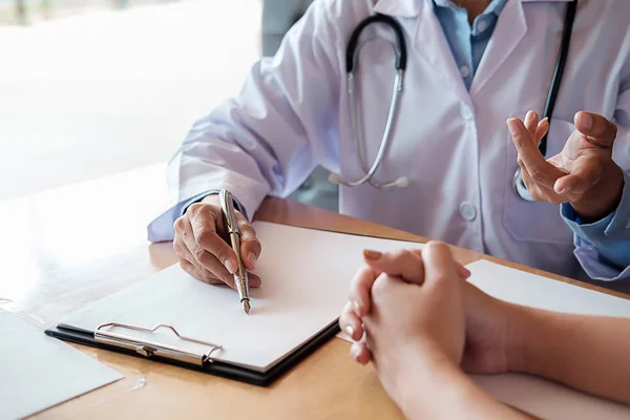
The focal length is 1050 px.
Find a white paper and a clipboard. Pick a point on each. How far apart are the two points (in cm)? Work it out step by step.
White paper: at (276, 305), depth ≈ 101.7 cm
Clipboard: at (201, 297), depth ≈ 104.0 cm
Difference across the image ≈ 7.6 cm
Depth difference = 104.0 − 101.7 = 2.3 cm
Distance = √(difference across the image² + depth difference²) = √(7.6² + 2.3²) = 7.9 cm
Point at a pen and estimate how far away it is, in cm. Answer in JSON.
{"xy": [235, 247], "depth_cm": 108.4}
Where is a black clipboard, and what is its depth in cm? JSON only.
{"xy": [209, 364], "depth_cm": 92.2}
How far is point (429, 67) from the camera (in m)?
1.352
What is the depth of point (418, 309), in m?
0.875
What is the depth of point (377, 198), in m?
1.449
